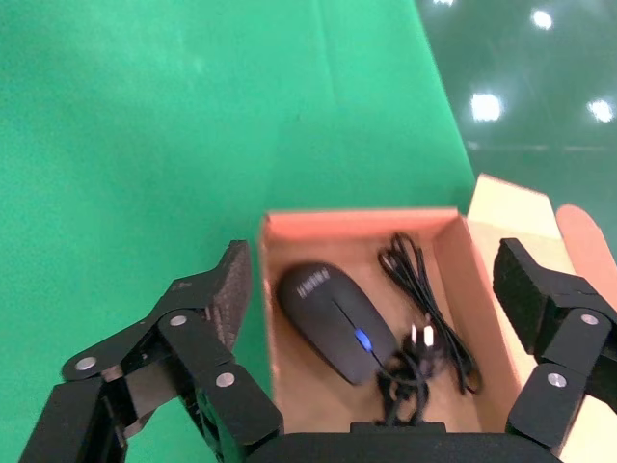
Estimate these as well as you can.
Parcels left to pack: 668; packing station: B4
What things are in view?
A computer mouse, a black cord with a plug, an open cardboard box, a green surface and black gripper fingers.
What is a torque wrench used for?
It tightens bolts or nuts to a set torque.
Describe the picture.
A black gripper is positioned over an open cardboard box holding a computer mouse and a coiled black cord, with a green surface around it.
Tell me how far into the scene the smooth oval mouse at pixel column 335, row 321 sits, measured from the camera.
From the look of it, the smooth oval mouse at pixel column 335, row 321 is 0.317 m from the camera.
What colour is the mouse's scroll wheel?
Blue
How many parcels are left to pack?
There are 668 parcels left to pack.
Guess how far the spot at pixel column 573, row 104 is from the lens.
The estimated depth of the spot at pixel column 573, row 104 from the camera is 0.583 m.
